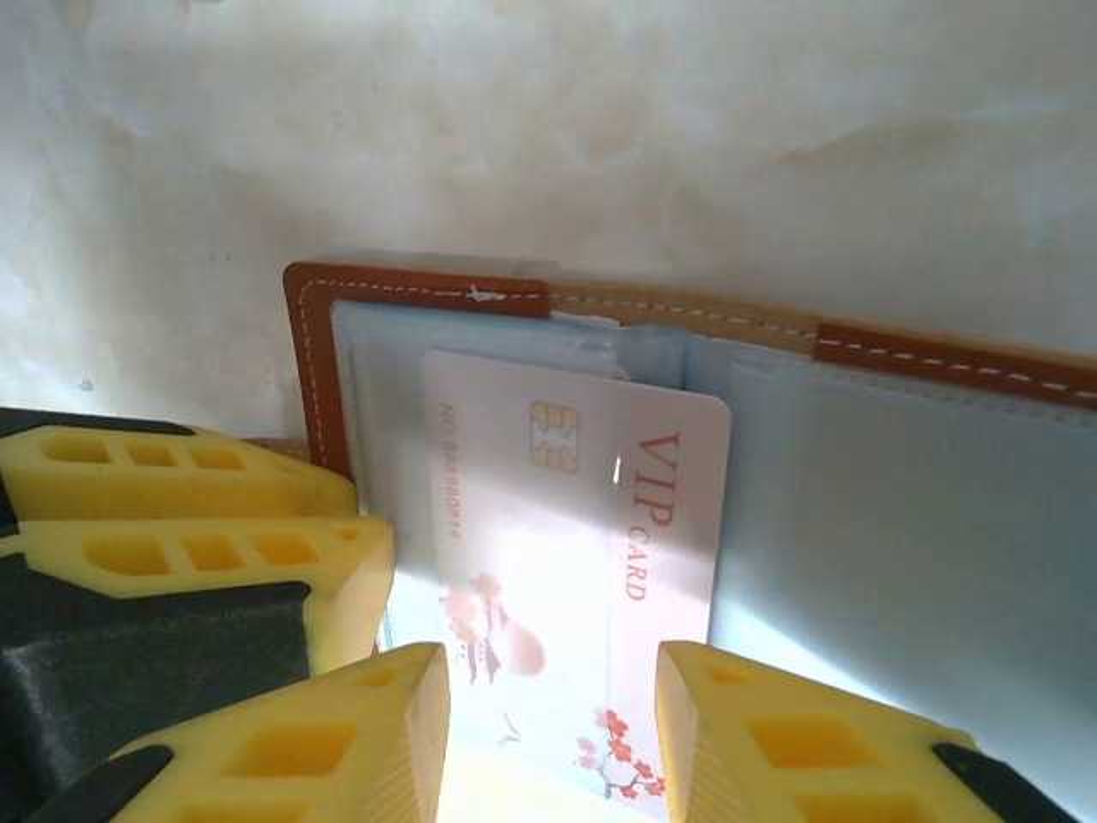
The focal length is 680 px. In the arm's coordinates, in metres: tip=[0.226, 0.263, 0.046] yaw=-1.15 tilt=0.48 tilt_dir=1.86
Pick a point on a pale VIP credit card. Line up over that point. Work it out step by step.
Pale VIP credit card: at (576, 484)
Going straight down, the gripper lands at: (619, 577)
Gap right in the image ≈ -0.008 m
Gap up in the image ≈ 0.016 m
Image right, in the arm's axes = (cos(yaw), sin(yaw)) = (cos(-1.15), sin(-1.15)) = (0.408, -0.913)
Image up, in the arm's axes = (-sin(yaw), cos(yaw)) = (0.913, 0.408)
Move = gap right * image right + gap up * image up = -0.008 * (0.408, -0.913) + 0.016 * (0.913, 0.408) = (0.011, 0.014) m
New position = tip + move = (0.226, 0.263) + (0.011, 0.014) = (0.237, 0.277) m
Length of the move = sqrt(0.011^2 + 0.014^2) = 0.018 m
Lined up before moving (within 0.02 m)? 0.018 < 0.02, so yes
